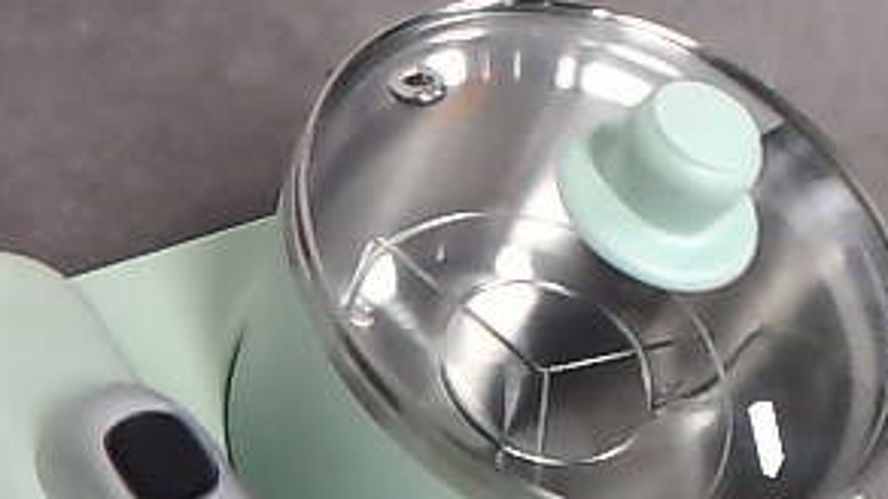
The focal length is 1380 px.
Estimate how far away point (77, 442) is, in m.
0.270
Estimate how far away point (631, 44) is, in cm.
36.3
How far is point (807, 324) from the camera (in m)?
0.362
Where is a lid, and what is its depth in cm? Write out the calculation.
Pixel: (500, 223)
Edges: (315, 115), (887, 443)
Apparent size = sqrt((887 - 315)**2 + (443 - 115)**2) = 659 px
True size ~ 15.2 cm
Distance = focal length * true size / apparent size = 1380 * 15.2 / 659 = 31.8 cm
